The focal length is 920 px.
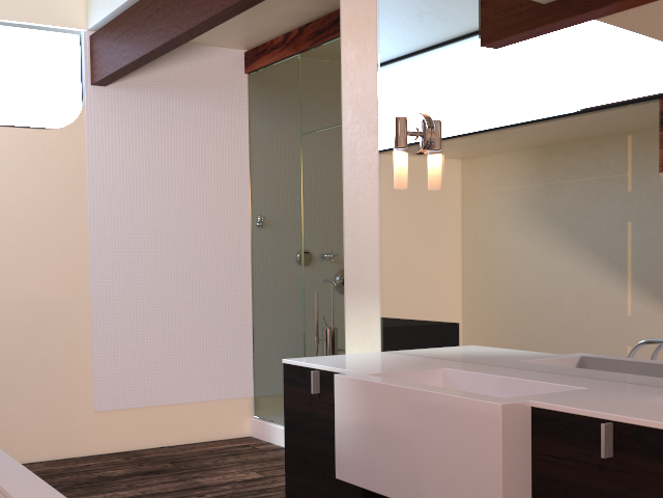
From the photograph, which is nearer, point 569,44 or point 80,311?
point 569,44

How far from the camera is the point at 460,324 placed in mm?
2571

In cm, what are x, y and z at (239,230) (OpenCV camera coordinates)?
(-59, -12, 597)

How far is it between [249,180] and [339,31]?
133 cm

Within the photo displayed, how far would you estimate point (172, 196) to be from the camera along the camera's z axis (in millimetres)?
5731

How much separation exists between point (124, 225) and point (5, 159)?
0.77 m

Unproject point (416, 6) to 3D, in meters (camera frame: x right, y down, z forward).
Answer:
(0.25, -0.71, 2.77)

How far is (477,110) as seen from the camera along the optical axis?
252cm

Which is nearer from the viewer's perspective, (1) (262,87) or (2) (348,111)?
(2) (348,111)

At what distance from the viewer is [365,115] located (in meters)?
3.01

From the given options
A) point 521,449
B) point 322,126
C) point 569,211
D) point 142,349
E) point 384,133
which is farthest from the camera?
point 142,349

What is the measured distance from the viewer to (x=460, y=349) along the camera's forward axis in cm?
257

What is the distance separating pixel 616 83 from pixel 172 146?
399 cm

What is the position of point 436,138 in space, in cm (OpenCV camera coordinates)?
(30, -32, 267)

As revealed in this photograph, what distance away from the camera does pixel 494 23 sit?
2477 millimetres

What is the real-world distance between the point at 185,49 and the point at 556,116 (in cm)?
396

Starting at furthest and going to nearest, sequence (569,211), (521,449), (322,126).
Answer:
(322,126) > (569,211) > (521,449)

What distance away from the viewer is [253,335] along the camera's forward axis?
5.99 meters

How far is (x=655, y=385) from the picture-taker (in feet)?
6.59

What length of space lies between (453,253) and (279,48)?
11.0 ft

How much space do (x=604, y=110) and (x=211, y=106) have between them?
405cm

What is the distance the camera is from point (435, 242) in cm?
267

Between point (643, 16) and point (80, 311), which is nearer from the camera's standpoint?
point (643, 16)
